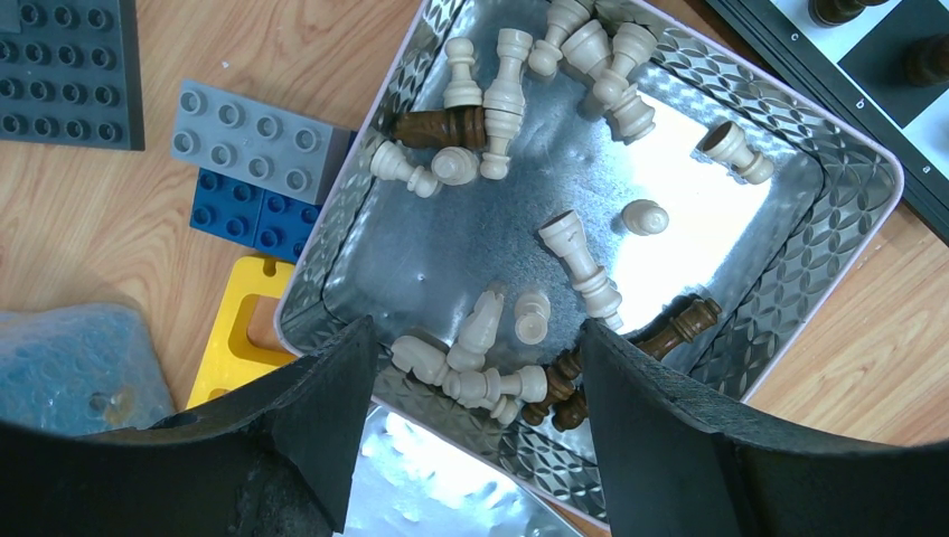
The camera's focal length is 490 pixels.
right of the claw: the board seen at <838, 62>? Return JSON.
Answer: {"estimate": true}
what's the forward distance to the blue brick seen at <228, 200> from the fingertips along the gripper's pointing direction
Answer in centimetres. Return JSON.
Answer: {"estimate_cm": 7.9}
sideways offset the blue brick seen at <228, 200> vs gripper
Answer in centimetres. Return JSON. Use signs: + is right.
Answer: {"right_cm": -11.2}
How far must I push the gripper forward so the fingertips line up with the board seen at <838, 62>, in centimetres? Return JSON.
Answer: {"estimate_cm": 9.2}
